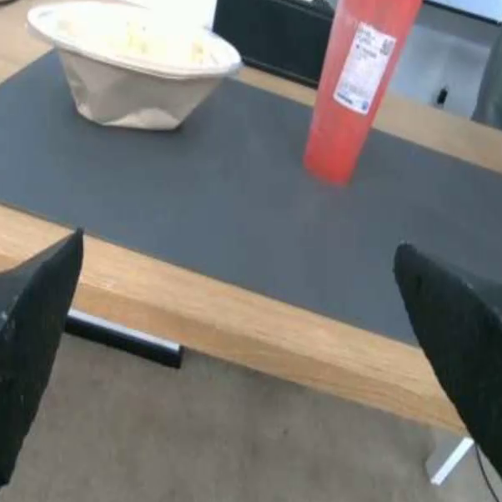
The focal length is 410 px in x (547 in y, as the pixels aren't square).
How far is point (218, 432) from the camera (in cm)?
123.0
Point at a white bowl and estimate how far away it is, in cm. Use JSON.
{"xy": [141, 68], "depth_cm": 34.1}
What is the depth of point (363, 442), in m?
1.320
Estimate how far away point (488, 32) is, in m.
2.584
